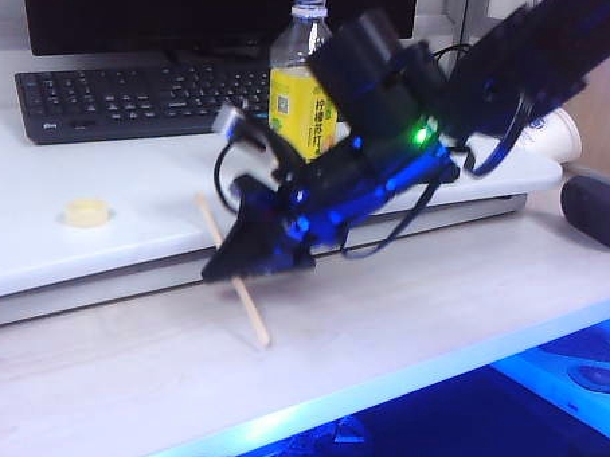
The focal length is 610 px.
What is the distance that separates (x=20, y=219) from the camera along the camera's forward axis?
49.4 centimetres

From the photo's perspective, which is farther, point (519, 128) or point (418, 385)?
point (418, 385)

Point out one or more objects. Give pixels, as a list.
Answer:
- plastic bottle (304, 78)

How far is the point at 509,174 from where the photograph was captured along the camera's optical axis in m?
0.665

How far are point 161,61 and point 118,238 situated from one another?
0.468 meters

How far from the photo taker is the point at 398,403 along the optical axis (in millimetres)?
1150

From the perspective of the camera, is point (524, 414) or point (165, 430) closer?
point (165, 430)

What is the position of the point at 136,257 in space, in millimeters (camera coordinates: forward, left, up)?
(469, 131, -22)

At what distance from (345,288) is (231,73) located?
425mm

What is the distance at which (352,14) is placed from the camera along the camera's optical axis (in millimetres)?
894

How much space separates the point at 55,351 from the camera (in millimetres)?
431

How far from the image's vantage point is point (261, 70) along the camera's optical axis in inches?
33.92

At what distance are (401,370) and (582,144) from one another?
56.0 cm

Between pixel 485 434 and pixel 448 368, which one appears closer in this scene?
pixel 448 368

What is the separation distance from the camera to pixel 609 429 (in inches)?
32.54

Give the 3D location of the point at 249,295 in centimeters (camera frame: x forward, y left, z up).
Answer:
(52.1, 4.8, -5.7)

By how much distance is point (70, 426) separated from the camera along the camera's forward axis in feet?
1.203

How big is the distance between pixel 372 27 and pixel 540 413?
26.68 inches
